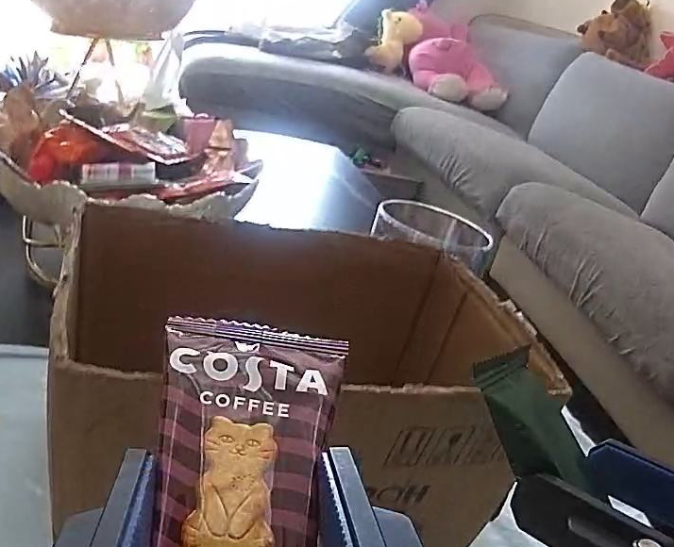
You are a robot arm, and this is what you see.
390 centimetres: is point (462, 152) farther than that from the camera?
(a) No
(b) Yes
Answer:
a
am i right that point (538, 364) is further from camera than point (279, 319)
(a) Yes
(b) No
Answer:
b
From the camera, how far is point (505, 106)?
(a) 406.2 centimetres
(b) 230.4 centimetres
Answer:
b
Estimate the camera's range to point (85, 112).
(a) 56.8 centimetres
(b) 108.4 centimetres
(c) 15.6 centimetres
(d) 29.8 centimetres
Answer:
a
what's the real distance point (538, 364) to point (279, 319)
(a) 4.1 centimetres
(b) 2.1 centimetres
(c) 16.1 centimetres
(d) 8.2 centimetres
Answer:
c
